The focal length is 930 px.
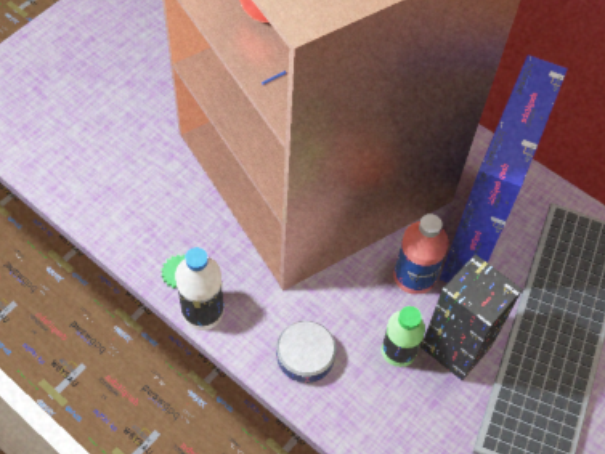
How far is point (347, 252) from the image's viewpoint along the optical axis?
1420 millimetres

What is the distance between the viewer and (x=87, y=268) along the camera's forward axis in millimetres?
2203

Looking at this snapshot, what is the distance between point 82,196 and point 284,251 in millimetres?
381

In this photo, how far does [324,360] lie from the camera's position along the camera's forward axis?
4.296 feet

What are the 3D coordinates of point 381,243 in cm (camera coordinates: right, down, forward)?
(12.2, 2.5, 144.9)

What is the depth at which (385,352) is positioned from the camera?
52.47 inches

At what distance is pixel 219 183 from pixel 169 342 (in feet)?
2.42

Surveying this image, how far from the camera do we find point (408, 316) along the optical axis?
4.122 feet

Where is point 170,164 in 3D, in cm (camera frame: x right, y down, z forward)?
(-21.5, -10.2, 150.7)

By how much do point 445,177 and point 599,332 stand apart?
0.32m

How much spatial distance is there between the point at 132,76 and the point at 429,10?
2.399 ft

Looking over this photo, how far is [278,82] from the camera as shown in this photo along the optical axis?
113.2cm

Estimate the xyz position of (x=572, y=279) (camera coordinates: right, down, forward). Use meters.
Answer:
(0.406, 0.080, 1.410)

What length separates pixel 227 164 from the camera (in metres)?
1.50

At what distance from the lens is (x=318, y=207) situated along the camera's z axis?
48.90 inches

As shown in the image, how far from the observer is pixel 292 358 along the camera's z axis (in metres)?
1.31
